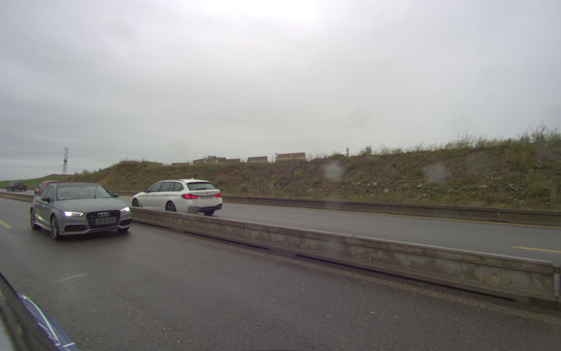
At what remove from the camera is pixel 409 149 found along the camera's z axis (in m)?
22.5

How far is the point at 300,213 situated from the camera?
41.5 feet

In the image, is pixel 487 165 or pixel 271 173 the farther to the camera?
pixel 271 173

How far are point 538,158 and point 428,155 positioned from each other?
589 cm

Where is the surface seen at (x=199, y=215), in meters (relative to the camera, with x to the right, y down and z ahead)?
(-2.49, 1.31, 9.50)

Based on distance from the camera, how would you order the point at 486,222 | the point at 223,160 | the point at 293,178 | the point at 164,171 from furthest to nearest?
the point at 223,160 > the point at 164,171 > the point at 293,178 > the point at 486,222

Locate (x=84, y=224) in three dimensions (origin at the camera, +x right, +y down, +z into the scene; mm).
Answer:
(-5100, 1302, 7764)

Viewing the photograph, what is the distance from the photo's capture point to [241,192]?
9.95m

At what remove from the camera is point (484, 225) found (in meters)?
9.69

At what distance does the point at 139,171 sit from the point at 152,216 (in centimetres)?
3684

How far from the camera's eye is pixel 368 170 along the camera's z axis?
22399mm

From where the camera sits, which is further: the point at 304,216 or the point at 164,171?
the point at 164,171

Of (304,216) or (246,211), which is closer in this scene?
(246,211)

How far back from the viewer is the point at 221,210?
30.2 feet

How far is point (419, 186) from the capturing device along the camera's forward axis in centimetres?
1862

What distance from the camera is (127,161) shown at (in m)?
46.2

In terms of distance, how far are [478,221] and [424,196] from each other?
7941 millimetres

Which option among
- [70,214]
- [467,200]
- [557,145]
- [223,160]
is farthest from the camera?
[223,160]

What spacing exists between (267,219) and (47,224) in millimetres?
6509

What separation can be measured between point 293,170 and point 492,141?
15.4 meters

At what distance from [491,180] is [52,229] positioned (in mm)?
20232

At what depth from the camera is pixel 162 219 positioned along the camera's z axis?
914 centimetres

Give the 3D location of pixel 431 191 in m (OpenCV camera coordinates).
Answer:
(9.38, 1.01, 17.58)
